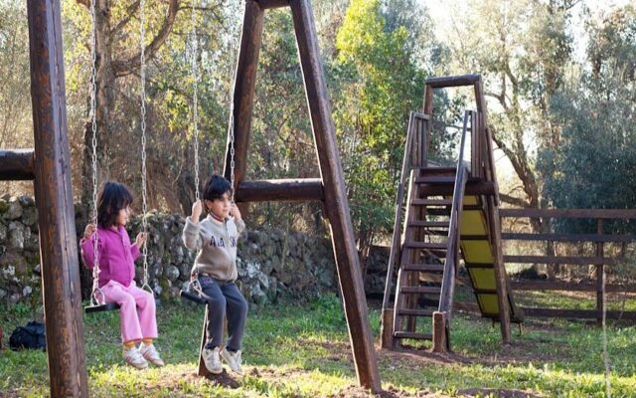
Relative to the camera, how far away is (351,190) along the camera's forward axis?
19.0 metres

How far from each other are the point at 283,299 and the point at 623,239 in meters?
6.12

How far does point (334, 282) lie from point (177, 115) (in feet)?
17.0

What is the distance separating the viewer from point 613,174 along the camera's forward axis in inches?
806

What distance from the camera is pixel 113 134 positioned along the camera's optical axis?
1678 centimetres

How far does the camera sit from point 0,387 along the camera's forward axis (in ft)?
22.9

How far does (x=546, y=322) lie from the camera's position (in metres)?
15.7

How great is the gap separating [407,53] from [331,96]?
2859mm

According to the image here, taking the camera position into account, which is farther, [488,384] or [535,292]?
[535,292]

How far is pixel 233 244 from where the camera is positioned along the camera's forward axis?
6.68 metres

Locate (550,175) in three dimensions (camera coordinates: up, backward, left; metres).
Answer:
(0.57, -22.70, -5.70)

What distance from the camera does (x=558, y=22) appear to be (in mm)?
25109

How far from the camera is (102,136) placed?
1450 centimetres

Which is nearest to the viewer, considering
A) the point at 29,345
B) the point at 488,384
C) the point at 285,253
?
the point at 488,384

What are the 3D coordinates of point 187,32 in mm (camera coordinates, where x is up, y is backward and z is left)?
(2818, -15656, 2212)

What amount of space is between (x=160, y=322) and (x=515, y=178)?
692 inches

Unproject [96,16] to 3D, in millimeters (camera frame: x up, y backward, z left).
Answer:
(2810, -14250, 3407)

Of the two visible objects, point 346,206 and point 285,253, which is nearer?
point 346,206

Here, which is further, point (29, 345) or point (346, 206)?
point (29, 345)

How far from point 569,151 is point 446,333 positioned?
12247 mm

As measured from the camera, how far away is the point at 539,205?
2589 centimetres

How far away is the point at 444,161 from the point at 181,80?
8224 millimetres

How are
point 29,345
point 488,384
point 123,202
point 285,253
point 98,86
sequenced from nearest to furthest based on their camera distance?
point 123,202 < point 488,384 < point 29,345 < point 98,86 < point 285,253
